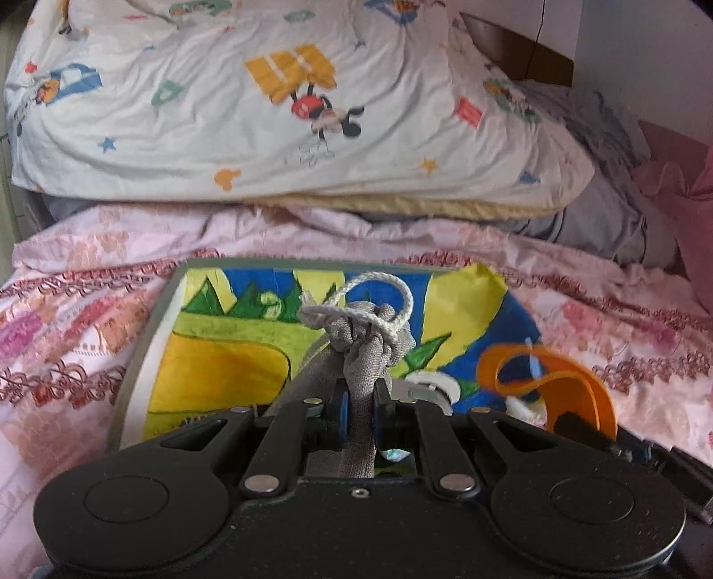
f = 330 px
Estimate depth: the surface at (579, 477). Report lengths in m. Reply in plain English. Along the camera's viewing axis, the surface at (579, 477) is 0.053 meters out.
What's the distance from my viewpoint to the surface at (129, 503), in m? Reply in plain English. From where the picture was taken, the surface at (129, 503) is about 0.044 meters away.
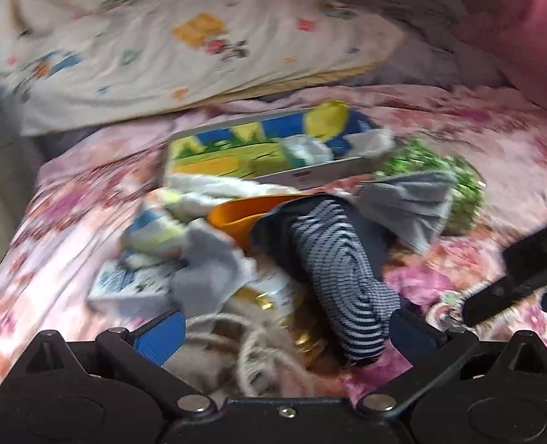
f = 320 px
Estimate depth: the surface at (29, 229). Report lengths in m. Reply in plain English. Along the camera's viewing axis, the surface at (29, 229) is 0.441 meters out.
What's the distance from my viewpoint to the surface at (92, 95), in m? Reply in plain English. From where the picture was taken, the surface at (92, 95) is about 0.571 meters away.
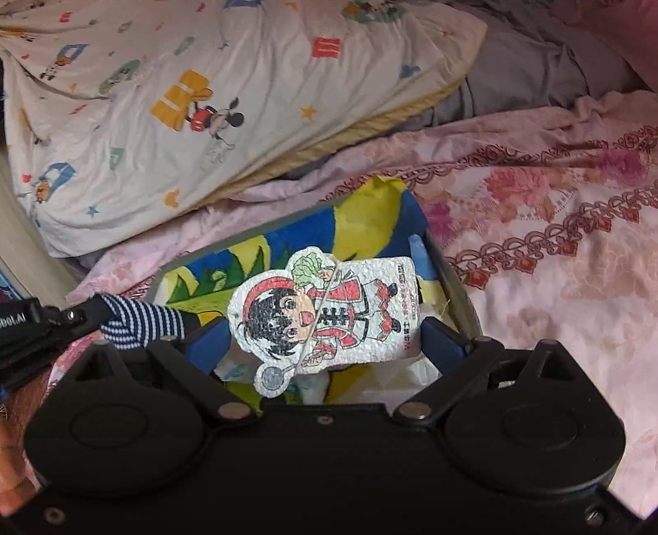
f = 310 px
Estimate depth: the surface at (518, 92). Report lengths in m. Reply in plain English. Along the camera's viewing axis, the surface at (518, 92) is 0.325 meters out.
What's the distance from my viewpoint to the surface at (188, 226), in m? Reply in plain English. From where the picture was taken, the surface at (188, 226) is about 0.392 meters away.
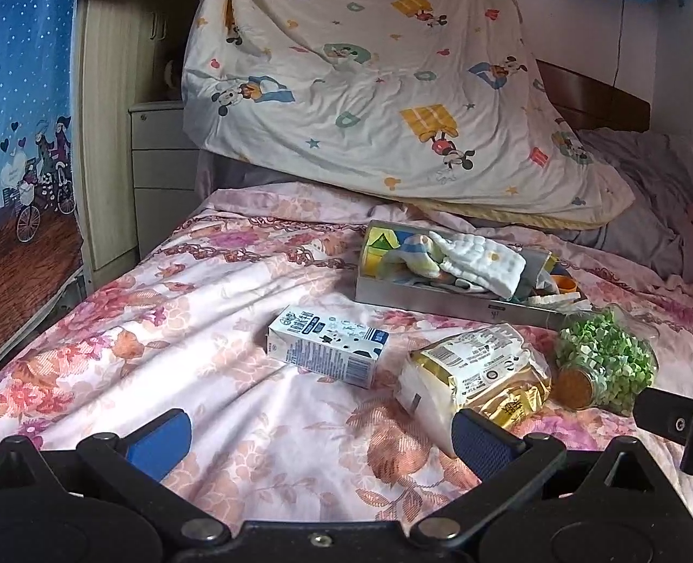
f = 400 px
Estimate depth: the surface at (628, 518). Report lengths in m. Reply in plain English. Along the camera's viewing axis, the surface at (628, 518) is 0.051 meters out.
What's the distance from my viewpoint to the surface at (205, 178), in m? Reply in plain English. From where the picture was taken, the surface at (205, 178) is about 0.911 meters away.
